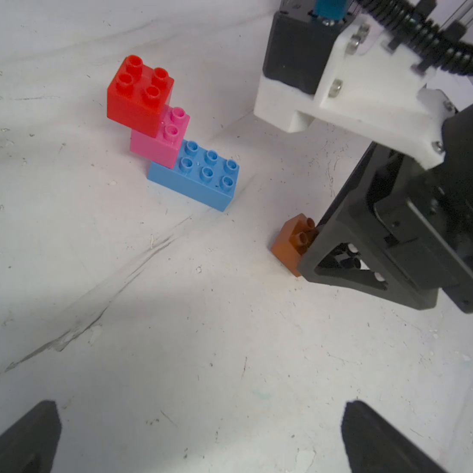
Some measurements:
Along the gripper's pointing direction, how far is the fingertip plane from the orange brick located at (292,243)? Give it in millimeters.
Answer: 129 mm
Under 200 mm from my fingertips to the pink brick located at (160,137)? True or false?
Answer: true
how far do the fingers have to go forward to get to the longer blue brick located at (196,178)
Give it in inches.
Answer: 5.7 in
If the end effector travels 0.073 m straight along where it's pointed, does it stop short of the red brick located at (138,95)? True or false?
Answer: true
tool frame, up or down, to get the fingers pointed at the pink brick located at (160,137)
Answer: up
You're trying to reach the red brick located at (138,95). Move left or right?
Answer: left
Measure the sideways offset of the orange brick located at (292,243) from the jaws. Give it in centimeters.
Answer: right: 6.4 cm
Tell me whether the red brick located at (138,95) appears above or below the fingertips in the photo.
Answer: above
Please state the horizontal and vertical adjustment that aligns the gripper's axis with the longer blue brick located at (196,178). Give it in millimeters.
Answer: left: 6 mm, up: 39 mm
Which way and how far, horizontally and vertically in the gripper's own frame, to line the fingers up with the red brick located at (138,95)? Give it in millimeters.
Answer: left: 38 mm, up: 89 mm
